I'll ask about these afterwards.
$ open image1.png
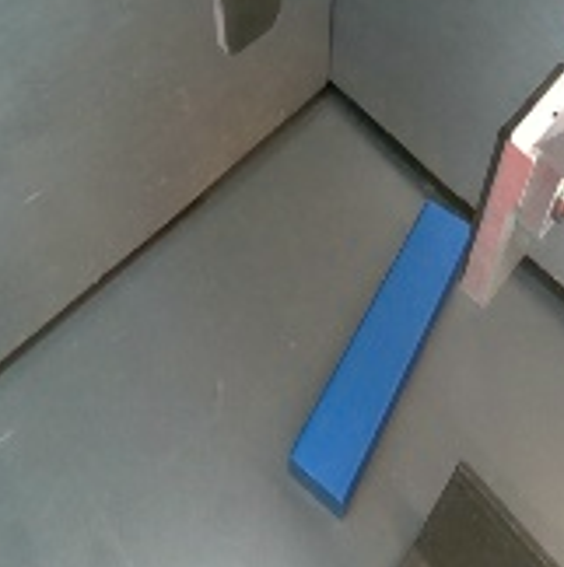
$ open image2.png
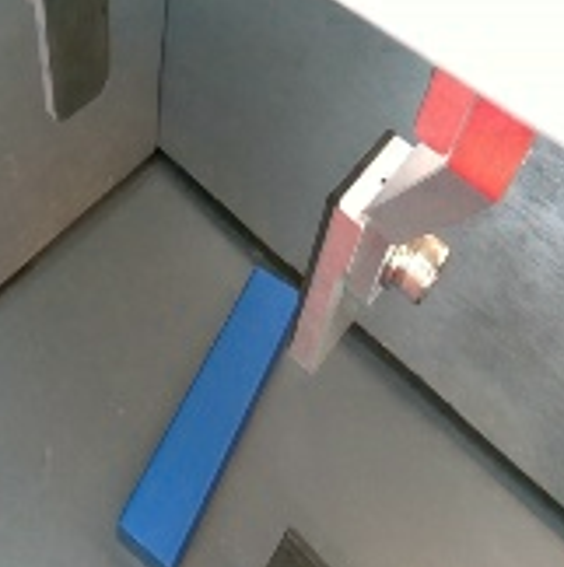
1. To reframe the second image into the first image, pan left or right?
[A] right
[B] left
[B]
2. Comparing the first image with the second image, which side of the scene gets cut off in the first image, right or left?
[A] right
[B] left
[A]
